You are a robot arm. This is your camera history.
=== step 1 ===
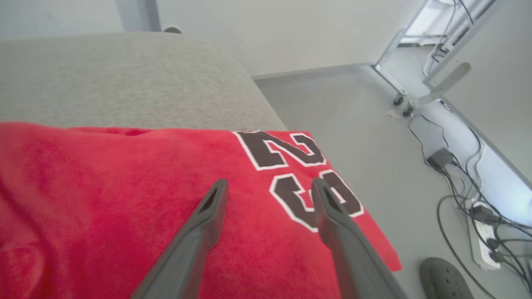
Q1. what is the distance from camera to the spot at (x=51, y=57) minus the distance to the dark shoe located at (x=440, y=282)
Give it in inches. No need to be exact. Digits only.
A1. -8

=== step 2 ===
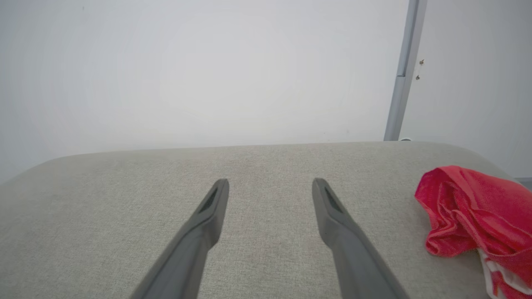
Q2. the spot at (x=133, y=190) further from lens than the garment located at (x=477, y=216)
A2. yes

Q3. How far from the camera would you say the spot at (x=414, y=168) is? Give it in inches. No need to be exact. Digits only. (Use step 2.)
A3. 12

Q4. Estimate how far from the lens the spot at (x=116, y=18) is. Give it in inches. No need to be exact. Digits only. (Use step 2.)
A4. 20

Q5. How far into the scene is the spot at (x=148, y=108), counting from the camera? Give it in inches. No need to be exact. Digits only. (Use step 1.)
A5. 8

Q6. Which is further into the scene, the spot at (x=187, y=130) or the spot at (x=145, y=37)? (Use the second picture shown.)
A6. spot at (x=187, y=130)

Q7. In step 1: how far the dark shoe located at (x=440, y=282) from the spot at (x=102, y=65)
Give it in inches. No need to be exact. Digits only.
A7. 28

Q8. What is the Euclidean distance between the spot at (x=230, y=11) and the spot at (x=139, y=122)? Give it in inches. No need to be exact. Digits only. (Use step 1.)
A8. 18

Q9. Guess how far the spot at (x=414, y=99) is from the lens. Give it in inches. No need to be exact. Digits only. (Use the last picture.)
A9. 23

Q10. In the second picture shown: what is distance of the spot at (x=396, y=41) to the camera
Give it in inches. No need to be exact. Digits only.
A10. 19

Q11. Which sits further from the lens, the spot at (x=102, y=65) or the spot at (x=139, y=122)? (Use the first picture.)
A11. spot at (x=102, y=65)

